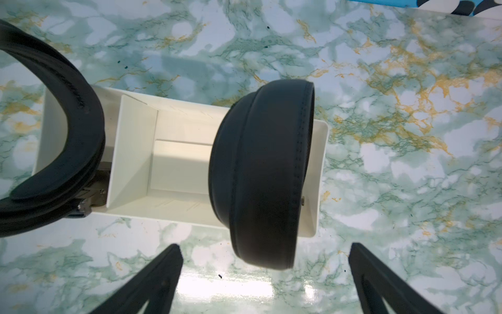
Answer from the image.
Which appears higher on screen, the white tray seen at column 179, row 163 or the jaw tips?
the white tray seen at column 179, row 163
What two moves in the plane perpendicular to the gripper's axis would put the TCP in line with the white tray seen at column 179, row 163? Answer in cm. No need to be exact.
left by 11 cm; down by 3 cm
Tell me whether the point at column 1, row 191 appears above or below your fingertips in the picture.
above
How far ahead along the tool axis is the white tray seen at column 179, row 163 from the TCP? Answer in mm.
149 mm
